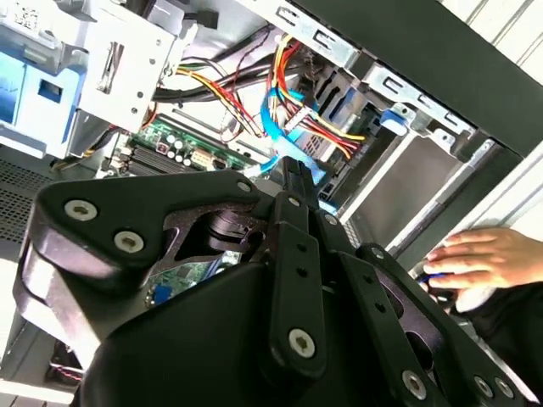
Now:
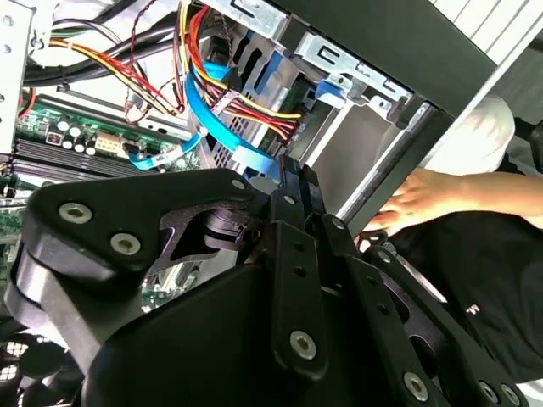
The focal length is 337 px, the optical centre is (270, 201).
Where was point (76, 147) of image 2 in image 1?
[177, 157]
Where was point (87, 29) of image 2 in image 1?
[205, 65]
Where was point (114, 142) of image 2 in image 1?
[207, 158]
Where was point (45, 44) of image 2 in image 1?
[173, 72]
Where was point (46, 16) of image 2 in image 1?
[179, 50]
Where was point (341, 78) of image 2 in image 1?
[405, 108]
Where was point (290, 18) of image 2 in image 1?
[361, 52]
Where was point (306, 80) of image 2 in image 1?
[374, 111]
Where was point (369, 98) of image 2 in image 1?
[432, 131]
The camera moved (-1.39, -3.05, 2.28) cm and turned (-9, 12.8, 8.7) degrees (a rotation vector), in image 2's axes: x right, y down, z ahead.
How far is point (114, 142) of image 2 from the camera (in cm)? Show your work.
Match in image 1: (207, 158)
Lens distortion: small
With the camera's turn undone = (207, 158) rotated by (9, -12.8, -8.7) degrees = (110, 115)
Parallax in y = 115 - 142 = -27 px
Pixels from centre = 115 - 201 = -86 px
Depth = (focal length * move down - pixels from centre * move ahead) / parallax = (337 * (-3.05) - (-86) * 2.28) / (-27) = (-1027.85 - (-196.08)) / (-27) = -831.77 / (-27) = 30.8 cm
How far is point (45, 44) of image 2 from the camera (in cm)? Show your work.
Match in image 1: (173, 72)
Lens distortion: small
With the camera's turn undone = (173, 72) rotated by (9, -12.8, -8.7) degrees = (45, 15)
Parallax in y = 15 - 44 = -29 px
Pixels from centre = 15 - 201 = -186 px
Depth = (focal length * move down - pixels from centre * move ahead) / parallax = (337 * (-3.05) - (-186) * 2.28) / (-29) = (-1027.85 - (-424.08)) / (-29) = -603.77 / (-29) = 20.8 cm
